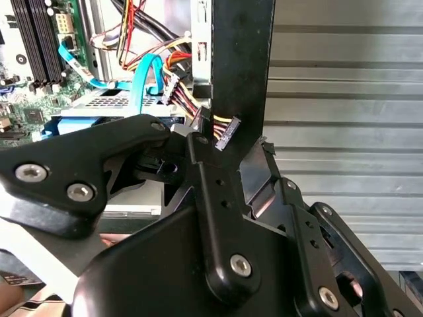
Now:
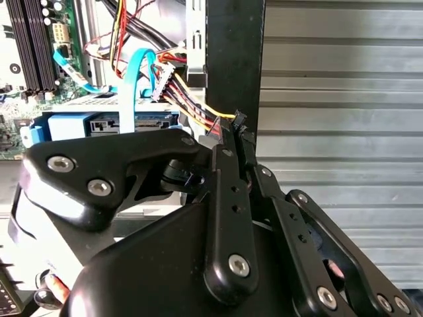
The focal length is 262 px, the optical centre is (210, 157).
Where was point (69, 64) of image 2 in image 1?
[74, 57]
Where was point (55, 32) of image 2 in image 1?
[58, 23]
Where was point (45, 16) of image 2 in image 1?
[48, 6]
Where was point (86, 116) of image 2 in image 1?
[94, 120]
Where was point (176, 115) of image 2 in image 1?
[182, 118]
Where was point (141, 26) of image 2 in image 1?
[145, 19]
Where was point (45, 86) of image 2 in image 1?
[52, 77]
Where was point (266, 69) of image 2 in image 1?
[275, 59]
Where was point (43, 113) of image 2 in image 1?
[52, 116]
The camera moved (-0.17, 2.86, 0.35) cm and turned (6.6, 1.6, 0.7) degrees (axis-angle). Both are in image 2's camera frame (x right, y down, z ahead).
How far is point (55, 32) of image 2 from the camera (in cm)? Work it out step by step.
In image 1: (58, 23)
Lens distortion: small
Corrected for the turn = (58, 23) rotated by (-6.6, -1.6, -0.7) degrees = (55, 59)
Parallax in y = 59 - 32 = 27 px
Pixels from centre = 59 - 157 = -98 px
Depth = (focal length * move down - pixels from centre * move ahead) / parallax = (262 * 2.86 - (-98) * 0.35) / 27 = (749.32 - (-34.3)) / 27 = 783.62 / 27 = 29.0 cm
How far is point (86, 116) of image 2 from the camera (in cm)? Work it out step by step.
In image 1: (94, 120)
Lens distortion: small
Corrected for the turn = (94, 120) rotated by (-6.6, -1.6, -0.7) degrees = (86, 152)
Parallax in y = 152 - 116 = 36 px
Pixels from centre = 152 - 157 = -5 px
Depth = (focal length * move down - pixels from centre * move ahead) / parallax = (262 * 2.86 - (-5) * 0.35) / 36 = (749.32 - (-1.75)) / 36 = 751.07 / 36 = 20.9 cm
